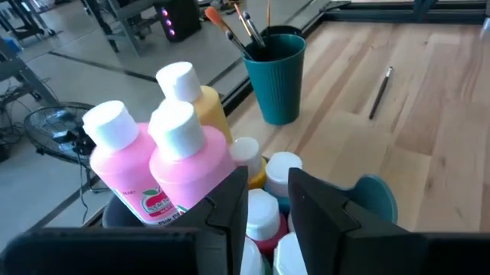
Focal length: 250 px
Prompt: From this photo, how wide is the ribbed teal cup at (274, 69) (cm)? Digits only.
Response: 6.8

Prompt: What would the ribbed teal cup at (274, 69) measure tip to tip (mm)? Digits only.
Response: 122

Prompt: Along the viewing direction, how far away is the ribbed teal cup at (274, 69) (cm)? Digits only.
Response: 29.3

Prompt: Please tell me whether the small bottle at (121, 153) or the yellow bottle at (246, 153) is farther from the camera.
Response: yellow bottle

